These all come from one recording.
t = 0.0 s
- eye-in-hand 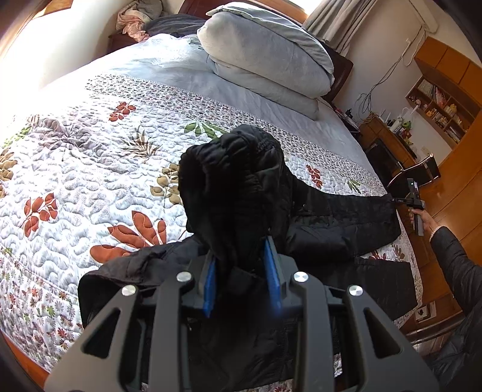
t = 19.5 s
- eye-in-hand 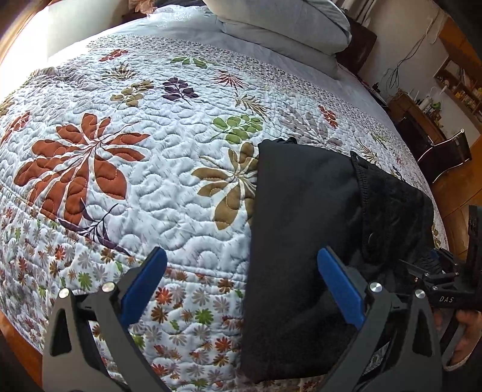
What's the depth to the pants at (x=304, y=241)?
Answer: Roughly 0.137 m from the viewpoint.
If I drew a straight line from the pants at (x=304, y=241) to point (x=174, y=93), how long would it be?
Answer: My estimate is 0.287 m.
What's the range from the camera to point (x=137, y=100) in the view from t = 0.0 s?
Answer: About 0.403 m from the camera.
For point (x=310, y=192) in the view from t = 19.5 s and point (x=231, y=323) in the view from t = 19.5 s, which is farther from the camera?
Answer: Point (x=310, y=192) in the view from t = 19.5 s is further.
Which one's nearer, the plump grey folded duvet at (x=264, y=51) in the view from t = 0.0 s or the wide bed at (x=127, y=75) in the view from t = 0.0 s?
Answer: The wide bed is nearer.
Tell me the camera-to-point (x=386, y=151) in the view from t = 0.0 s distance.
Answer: Its depth is about 1.234 m.
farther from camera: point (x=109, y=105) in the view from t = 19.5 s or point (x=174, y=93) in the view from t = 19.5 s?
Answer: My answer is point (x=174, y=93) in the view from t = 19.5 s.
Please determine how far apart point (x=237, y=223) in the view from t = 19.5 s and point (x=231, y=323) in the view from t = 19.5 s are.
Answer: 0.090 m
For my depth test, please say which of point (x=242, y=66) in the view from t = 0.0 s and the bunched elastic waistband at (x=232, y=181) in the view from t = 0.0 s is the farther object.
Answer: Point (x=242, y=66) in the view from t = 0.0 s is further.
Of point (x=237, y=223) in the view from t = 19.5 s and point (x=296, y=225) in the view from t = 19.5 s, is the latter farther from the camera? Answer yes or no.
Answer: no
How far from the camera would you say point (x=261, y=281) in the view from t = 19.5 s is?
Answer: Looks like 0.131 m.
